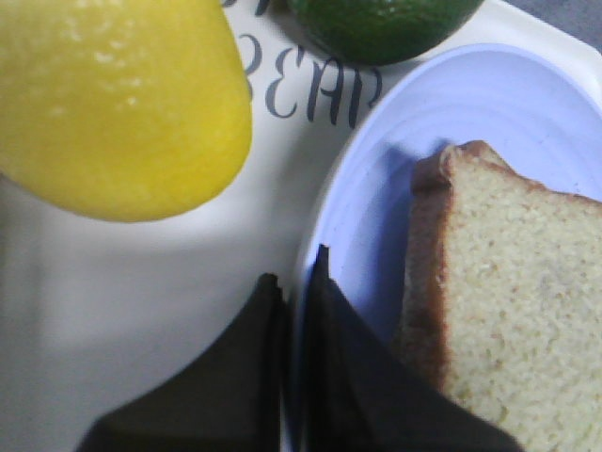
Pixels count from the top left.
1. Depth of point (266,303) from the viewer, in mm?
101 mm
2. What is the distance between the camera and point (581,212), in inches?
6.8 in
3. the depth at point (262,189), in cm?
16.3 cm
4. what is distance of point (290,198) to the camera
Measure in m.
0.170 m
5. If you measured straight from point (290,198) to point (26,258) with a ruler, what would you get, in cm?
8.5 cm
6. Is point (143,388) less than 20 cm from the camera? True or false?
true
